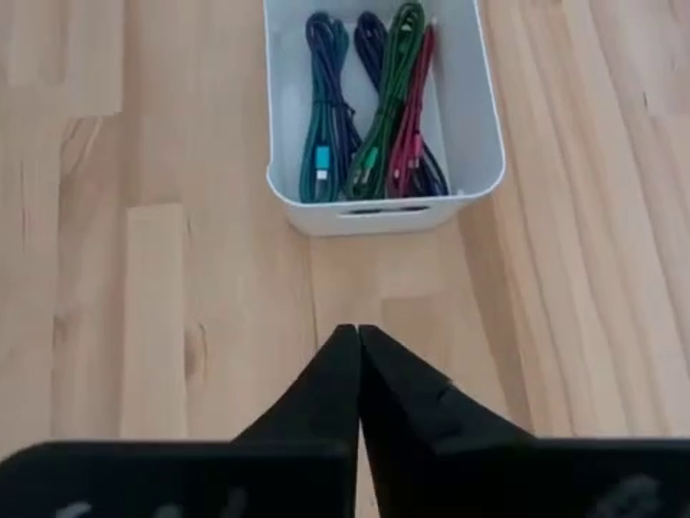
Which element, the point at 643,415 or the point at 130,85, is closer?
the point at 643,415

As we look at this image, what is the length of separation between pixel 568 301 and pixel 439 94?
0.606ft

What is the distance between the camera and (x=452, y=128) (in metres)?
0.349

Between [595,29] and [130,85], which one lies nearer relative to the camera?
[130,85]

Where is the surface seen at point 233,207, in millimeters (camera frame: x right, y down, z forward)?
(-83, -38, 343)

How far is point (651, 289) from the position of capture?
1.148ft

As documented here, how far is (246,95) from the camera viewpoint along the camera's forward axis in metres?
0.367

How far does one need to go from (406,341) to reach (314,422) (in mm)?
273

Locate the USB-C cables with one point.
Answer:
(397,89)

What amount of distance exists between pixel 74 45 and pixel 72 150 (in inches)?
3.76

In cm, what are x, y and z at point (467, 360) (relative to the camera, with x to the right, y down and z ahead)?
(8.5, 7.1, 32.8)

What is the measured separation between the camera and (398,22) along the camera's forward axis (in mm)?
353

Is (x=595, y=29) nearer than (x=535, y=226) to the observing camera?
No

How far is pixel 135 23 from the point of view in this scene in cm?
37.7

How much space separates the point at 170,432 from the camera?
30.2 centimetres

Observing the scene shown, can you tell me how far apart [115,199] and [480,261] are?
0.901ft

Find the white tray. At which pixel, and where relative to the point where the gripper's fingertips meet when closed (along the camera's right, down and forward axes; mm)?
(381,216), offset (19, -47, 197)

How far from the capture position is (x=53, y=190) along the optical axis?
1.105 feet

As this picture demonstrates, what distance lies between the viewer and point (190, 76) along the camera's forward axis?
36.7 cm
